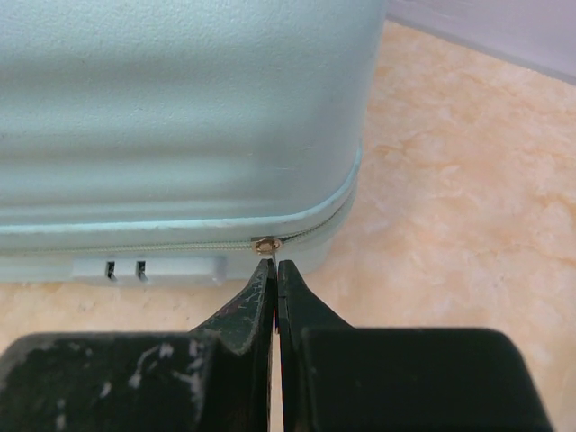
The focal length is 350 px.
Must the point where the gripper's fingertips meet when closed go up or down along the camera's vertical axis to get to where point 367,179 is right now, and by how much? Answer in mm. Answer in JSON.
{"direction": "up", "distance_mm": 56}

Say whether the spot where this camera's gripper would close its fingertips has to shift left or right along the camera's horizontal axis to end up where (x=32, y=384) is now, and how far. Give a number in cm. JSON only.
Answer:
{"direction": "left", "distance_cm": 1.9}

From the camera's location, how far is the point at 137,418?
0.029m

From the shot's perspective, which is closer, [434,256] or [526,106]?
[434,256]

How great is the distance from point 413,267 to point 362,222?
0.184 ft

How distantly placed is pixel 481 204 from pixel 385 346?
1.066ft

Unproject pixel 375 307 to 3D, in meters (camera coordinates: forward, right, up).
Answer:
(0.277, 0.069, -0.069)

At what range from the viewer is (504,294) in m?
0.281

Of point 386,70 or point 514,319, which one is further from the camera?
point 386,70

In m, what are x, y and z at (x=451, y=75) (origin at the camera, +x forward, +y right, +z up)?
(0.375, 0.176, 0.155)

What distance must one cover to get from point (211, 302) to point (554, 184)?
0.324 metres

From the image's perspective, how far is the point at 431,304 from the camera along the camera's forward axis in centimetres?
27.8

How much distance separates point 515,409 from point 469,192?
32.5 cm

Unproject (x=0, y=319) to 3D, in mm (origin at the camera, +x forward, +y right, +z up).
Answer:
(272, -224, -79)

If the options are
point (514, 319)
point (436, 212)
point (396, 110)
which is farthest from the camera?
point (396, 110)

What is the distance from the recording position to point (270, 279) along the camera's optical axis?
11.9 centimetres

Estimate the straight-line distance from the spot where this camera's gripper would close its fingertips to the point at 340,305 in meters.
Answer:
0.144

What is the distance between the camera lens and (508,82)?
37.2cm

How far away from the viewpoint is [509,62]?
1.259ft

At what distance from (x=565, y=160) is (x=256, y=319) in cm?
37.6

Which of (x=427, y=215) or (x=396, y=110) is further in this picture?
(x=396, y=110)

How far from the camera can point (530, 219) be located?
0.307 meters

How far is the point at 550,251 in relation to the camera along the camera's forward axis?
0.295 meters

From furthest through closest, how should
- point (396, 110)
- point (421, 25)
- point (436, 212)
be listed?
point (421, 25) → point (396, 110) → point (436, 212)

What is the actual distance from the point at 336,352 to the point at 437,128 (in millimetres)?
360

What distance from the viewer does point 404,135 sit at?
1.126ft

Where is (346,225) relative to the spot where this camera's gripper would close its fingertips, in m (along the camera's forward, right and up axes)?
(0.156, 0.055, 0.015)
